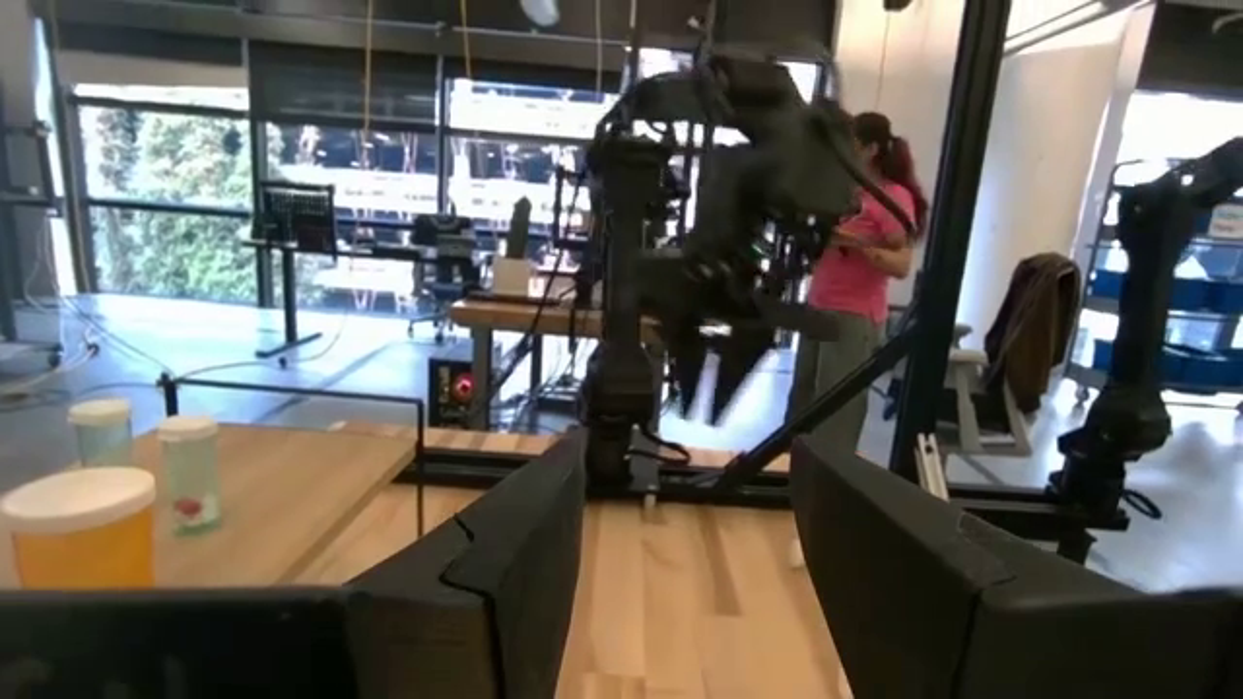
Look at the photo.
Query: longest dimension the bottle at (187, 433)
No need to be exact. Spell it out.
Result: six centimetres
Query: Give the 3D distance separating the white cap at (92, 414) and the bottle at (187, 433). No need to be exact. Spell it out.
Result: six centimetres
